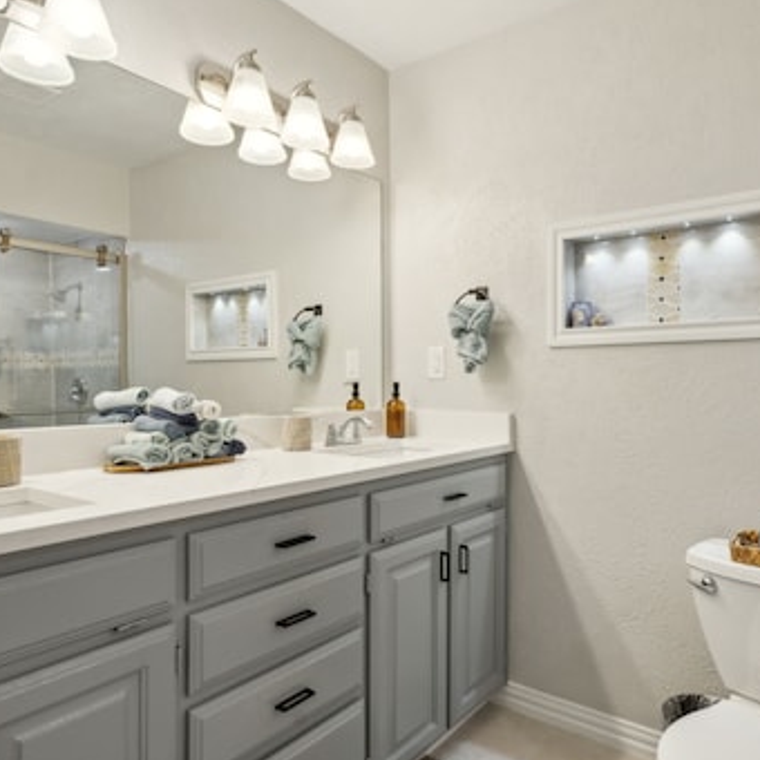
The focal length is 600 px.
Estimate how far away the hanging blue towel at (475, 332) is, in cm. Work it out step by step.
Edge pixels: (479, 291), (464, 371)
Physical span ~ 28.1 cm
Span in the image = sqrt((479 - 464)**2 + (371 - 291)**2) = 81 px
Distance from the camera = focal length * physical span / span in the image = 600 * 28.1 / 81 = 208.1 cm
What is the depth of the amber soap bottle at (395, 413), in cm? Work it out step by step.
Edge pixels: (396, 381), (395, 439)
Physical span ~ 21.5 cm
Span in the image = sqrt((396 - 395)**2 + (439 - 381)**2) = 58 px
Distance from the camera = focal length * physical span / span in the image = 600 * 21.5 / 58 = 222.4 cm
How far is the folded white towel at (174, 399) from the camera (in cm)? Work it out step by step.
Edge pixels: (149, 394), (196, 407)
Physical span ~ 13.1 cm
Span in the image = sqrt((196 - 149)**2 + (407 - 394)**2) = 49 px
Distance from the camera = focal length * physical span / span in the image = 600 * 13.1 / 49 = 160.4 cm
